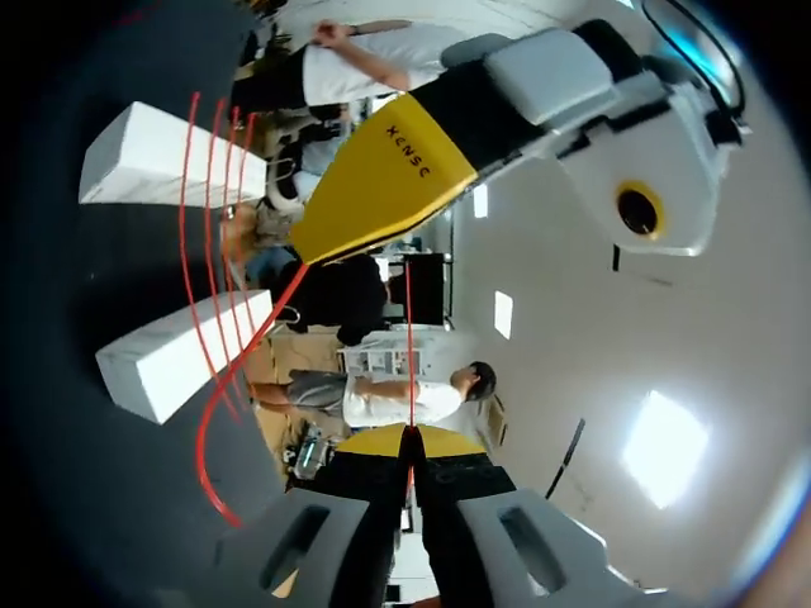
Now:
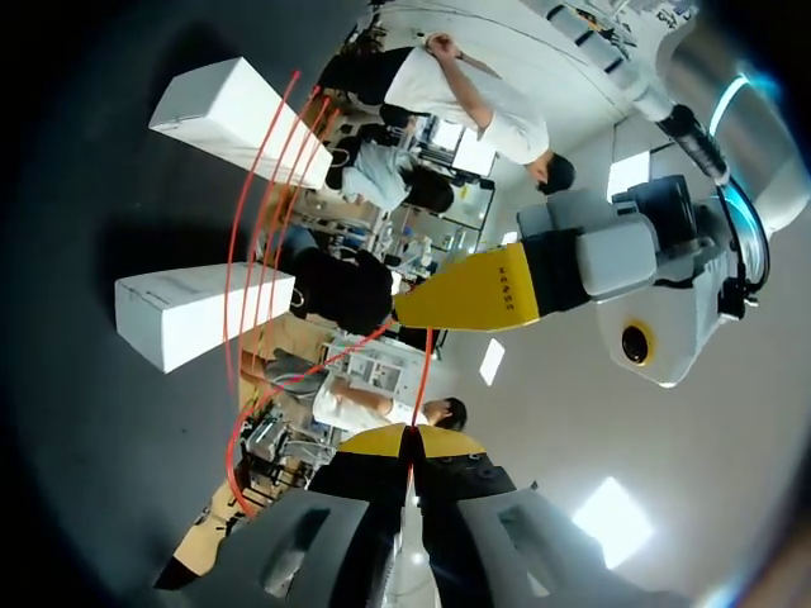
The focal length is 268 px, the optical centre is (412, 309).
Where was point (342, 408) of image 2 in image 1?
[372, 406]
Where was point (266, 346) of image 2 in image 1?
[281, 371]
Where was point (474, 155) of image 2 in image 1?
hidden
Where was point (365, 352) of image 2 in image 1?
[380, 346]
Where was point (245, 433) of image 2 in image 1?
[291, 462]
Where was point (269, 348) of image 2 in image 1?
[284, 373]
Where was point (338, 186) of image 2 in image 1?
[295, 194]
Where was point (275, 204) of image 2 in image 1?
[243, 234]
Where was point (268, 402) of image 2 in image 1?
[302, 424]
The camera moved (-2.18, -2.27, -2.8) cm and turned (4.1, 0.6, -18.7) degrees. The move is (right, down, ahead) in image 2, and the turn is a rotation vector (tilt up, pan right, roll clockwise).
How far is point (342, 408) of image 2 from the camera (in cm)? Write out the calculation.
Match in image 1: (372, 406)
Lens distortion: small
Without the rotation = (372, 406) rotated by (-4.1, -0.6, 18.7) degrees = (335, 409)
Disparity in x = 335 − 342 = -7 px, too small to triangulate
Depth ≈ 133.5 cm
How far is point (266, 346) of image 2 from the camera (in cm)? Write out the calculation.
Match in image 1: (281, 371)
Lens distortion: too large to triangulate
Depth ≈ 221.5 cm
